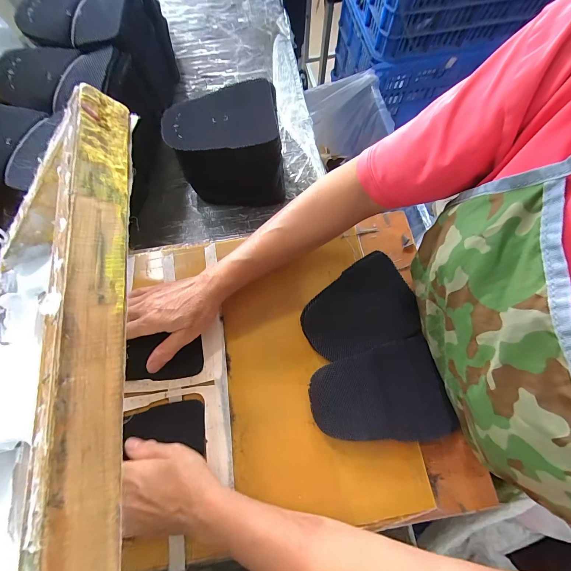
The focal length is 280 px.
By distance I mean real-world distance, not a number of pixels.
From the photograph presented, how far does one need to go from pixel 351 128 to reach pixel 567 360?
0.92 meters

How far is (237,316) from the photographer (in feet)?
1.19

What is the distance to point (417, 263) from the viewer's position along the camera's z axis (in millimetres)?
322

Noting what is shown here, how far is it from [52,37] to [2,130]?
14.8 centimetres

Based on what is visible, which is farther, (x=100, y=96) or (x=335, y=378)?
(x=335, y=378)

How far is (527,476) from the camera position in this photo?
0.566ft

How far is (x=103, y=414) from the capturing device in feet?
0.45

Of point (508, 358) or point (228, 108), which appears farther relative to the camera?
point (228, 108)

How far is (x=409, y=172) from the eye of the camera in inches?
10.32

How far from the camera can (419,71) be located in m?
0.83

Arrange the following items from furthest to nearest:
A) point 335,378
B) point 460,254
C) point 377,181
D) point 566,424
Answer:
point 335,378
point 377,181
point 460,254
point 566,424

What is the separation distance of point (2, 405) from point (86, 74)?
15.39 inches

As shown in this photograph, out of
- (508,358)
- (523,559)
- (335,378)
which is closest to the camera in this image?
(508,358)

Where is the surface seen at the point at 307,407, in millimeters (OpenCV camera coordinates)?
(26, 142, 330)

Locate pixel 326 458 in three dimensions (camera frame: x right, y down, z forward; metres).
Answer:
(0.046, 0.190, 0.311)

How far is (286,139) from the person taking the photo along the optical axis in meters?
0.50

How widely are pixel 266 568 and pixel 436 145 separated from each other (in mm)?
377

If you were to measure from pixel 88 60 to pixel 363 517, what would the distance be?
0.63 metres

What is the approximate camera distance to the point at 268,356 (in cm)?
35.0

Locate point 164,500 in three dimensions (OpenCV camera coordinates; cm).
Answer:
(-11.5, 20.5, 26.9)

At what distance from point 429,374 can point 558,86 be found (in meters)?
0.27

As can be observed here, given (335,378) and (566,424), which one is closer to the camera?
(566,424)

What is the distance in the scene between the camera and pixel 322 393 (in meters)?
0.32
